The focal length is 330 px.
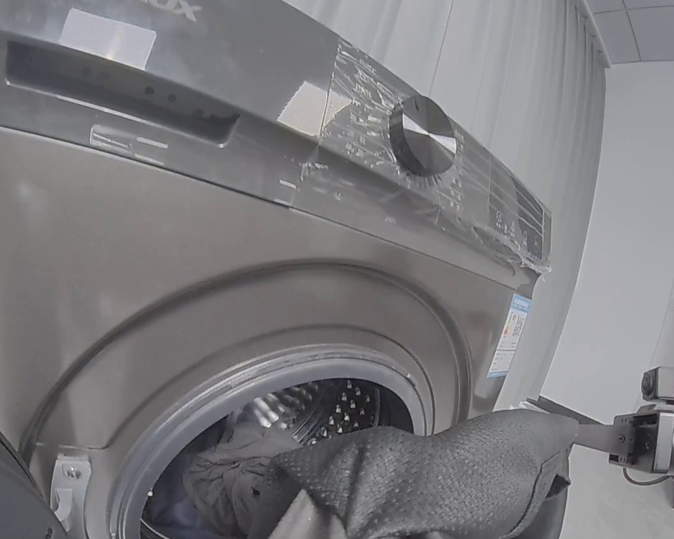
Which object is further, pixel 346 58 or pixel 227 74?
pixel 346 58

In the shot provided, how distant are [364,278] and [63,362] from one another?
0.667ft

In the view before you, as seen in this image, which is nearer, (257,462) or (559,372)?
(257,462)

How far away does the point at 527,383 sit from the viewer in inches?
78.19

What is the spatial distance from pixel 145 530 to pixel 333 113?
1.326 ft

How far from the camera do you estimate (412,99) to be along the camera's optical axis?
217 millimetres

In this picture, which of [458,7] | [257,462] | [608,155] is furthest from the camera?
[608,155]

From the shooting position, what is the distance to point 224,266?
183 millimetres

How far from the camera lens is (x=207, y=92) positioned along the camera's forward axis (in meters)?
0.146

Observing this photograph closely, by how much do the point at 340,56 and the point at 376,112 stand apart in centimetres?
4.5

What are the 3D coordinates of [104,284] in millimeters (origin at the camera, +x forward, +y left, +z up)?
(150, 121, -7)

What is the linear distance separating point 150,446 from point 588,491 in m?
1.783

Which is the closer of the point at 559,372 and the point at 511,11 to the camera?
the point at 511,11

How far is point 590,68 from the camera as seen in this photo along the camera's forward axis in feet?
5.889

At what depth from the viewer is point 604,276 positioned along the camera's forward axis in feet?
6.509

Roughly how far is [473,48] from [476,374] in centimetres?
120.9

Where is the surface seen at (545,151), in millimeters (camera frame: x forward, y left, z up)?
(1473, -1073, 624)

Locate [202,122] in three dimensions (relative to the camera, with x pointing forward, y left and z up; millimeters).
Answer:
(159, 71, 78)

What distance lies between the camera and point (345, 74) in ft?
0.647

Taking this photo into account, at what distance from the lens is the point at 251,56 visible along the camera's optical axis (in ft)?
0.521

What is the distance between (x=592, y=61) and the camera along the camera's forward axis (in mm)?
1803

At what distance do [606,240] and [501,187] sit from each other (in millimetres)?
2487

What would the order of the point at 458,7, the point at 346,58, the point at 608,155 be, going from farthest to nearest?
the point at 608,155, the point at 458,7, the point at 346,58
